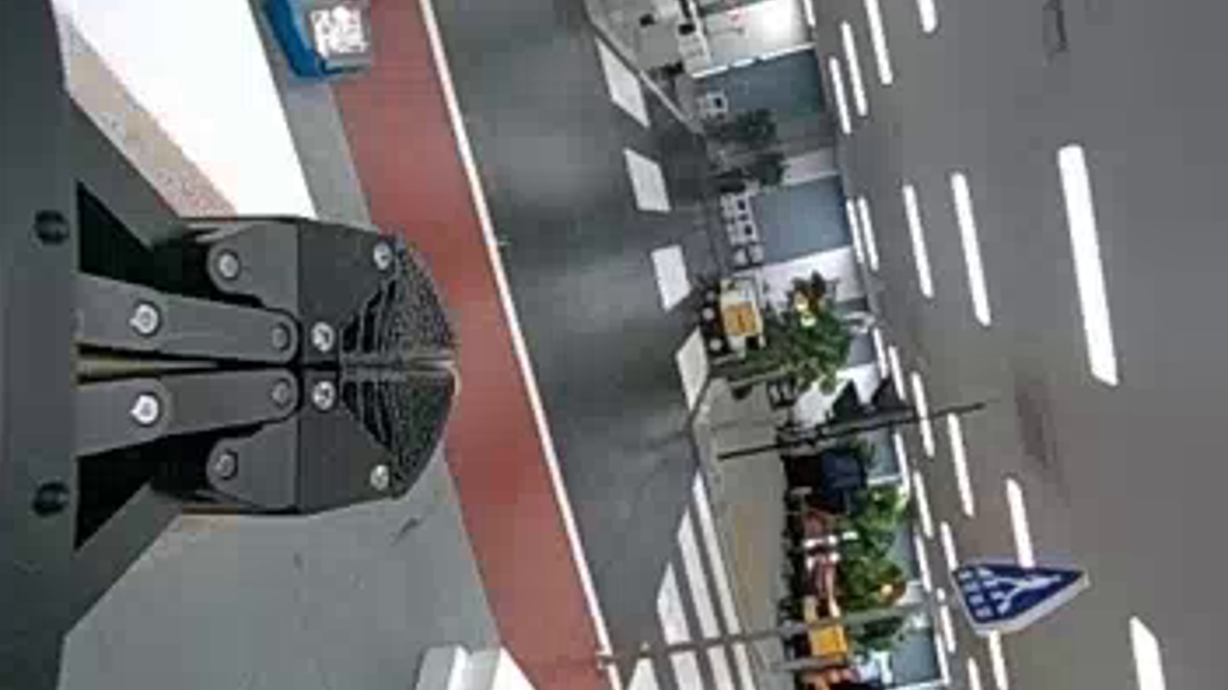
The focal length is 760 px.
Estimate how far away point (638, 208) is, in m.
6.832
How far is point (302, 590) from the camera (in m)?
1.606
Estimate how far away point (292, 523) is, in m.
1.617
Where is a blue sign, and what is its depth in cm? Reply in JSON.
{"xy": [1012, 593], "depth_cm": 294.8}
